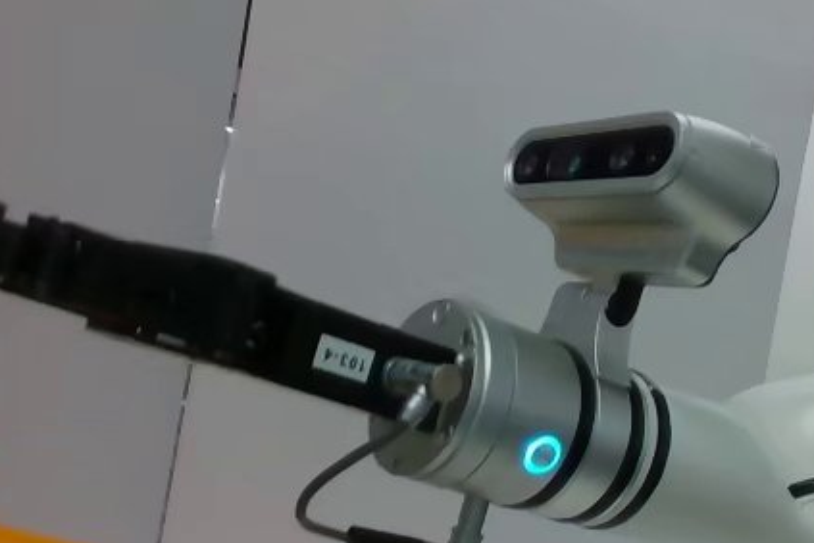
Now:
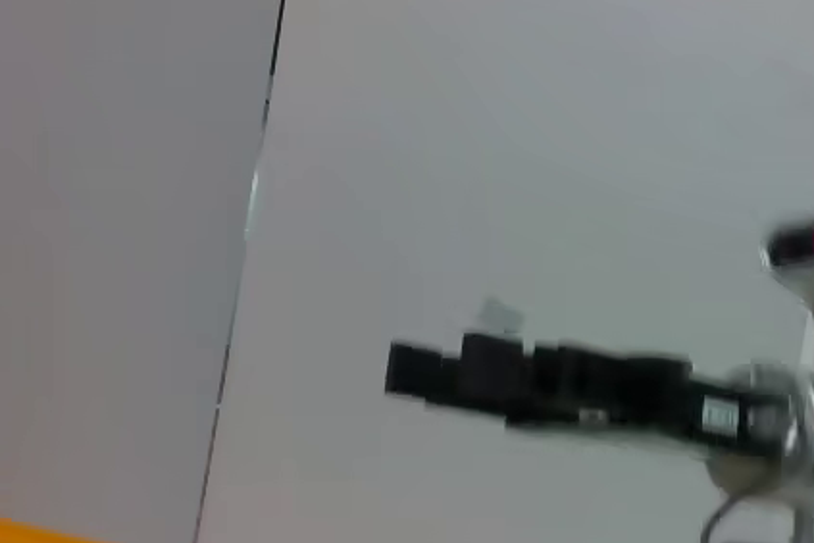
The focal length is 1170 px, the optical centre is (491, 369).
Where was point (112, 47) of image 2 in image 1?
[75, 38]
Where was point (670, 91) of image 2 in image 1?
[639, 89]
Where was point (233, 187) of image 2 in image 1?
[200, 182]
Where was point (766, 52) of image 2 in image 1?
[735, 52]
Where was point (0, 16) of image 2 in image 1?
out of view
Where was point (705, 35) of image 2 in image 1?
[674, 34]
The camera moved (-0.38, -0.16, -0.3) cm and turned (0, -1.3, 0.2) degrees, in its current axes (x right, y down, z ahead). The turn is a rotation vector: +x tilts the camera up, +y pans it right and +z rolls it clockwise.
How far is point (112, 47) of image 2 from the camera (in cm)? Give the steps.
In image 1: (75, 38)
Lens distortion: small
Corrected for the turn = (75, 38) rotated by (0, 1.3, -0.2) degrees = (104, 42)
Disparity in x = 104 - 112 = -8 px, too small to triangulate
Depth by eye ≈ 66.7 cm
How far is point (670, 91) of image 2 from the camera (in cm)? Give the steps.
In image 1: (639, 89)
Lens distortion: small
Corrected for the turn = (639, 89) rotated by (0, 1.3, -0.2) degrees = (665, 88)
Disparity in x = 665 - 670 = -5 px, too small to triangulate
Depth by eye ≈ 78.7 cm
